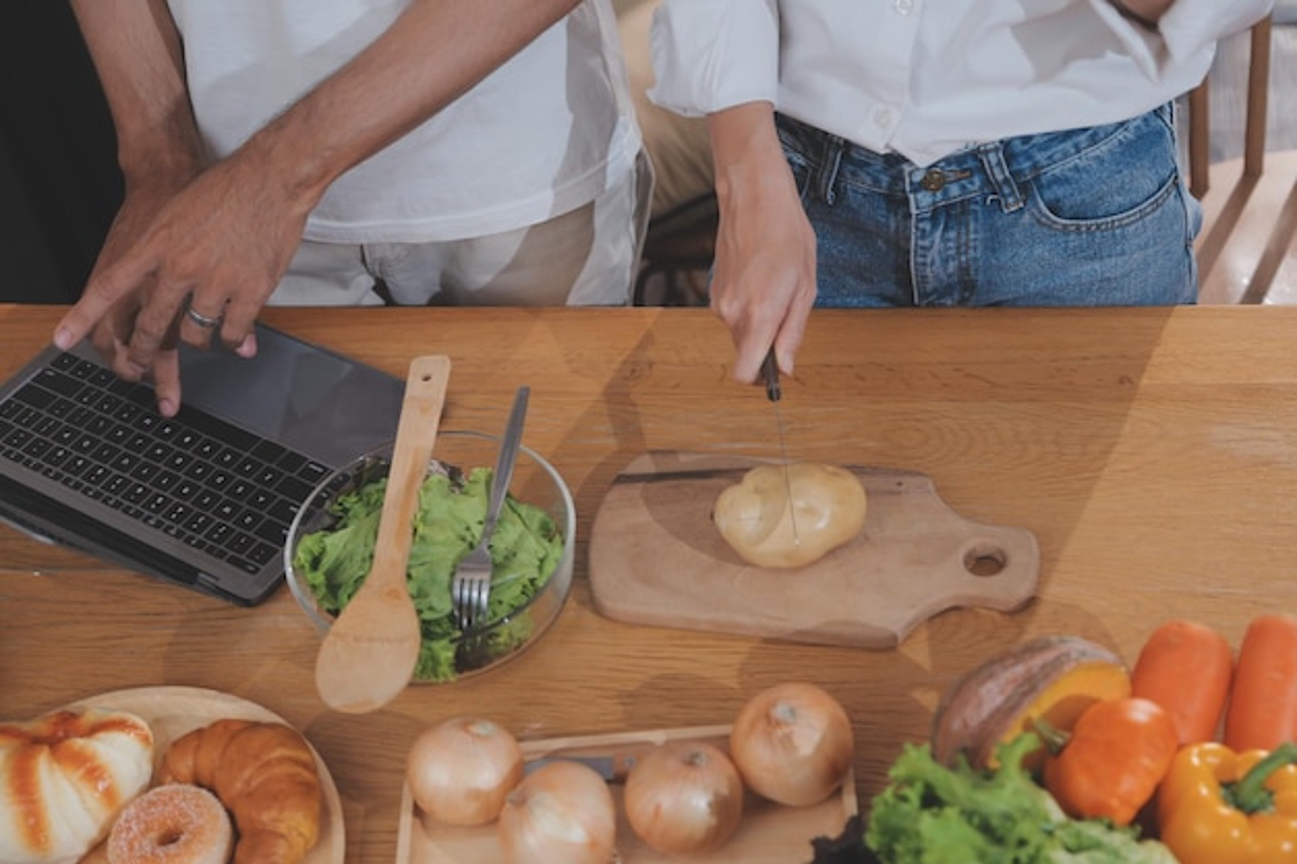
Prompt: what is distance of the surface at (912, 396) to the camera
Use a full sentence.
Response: From where the picture was taken, the surface at (912, 396) is about 1.8 m away.

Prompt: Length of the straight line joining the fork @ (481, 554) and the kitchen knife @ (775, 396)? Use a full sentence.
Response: The distance from the fork @ (481, 554) to the kitchen knife @ (775, 396) is 0.3 m.

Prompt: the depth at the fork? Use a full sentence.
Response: From the look of it, the fork is 1.6 m from the camera.

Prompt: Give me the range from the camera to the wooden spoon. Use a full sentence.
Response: The wooden spoon appears at a camera distance of 1.6 m.

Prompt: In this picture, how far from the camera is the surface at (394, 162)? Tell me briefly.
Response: The depth of the surface at (394, 162) is 1.9 m.

